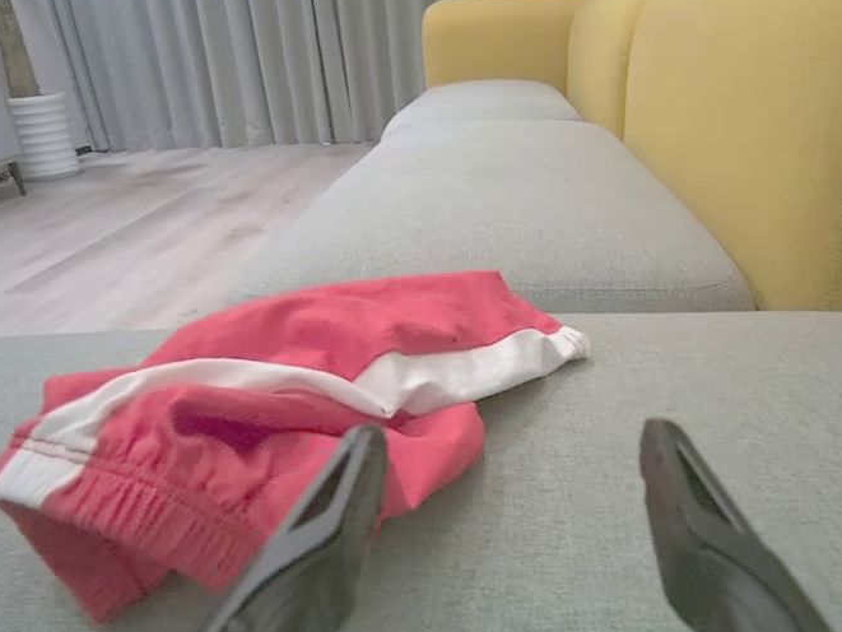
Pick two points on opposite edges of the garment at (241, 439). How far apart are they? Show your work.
Real size ≈ 26.9 cm
Endpoints: (18, 527), (552, 318)
Apparent size = √((552 - 18)² + (527 - 318)²) = 573 px
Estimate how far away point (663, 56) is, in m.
1.132
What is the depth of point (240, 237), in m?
1.958
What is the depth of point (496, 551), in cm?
23.9
